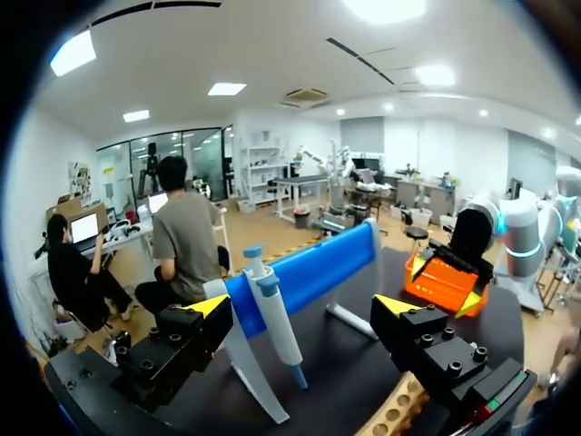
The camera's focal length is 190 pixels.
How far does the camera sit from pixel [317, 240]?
approx. 274.7 centimetres
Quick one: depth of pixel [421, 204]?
approx. 333.5 centimetres
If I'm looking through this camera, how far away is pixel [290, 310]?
approx. 21.3 centimetres
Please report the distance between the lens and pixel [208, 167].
approx. 510.2 centimetres
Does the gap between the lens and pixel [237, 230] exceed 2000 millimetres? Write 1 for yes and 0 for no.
1
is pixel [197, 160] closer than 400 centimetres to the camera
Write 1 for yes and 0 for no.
0
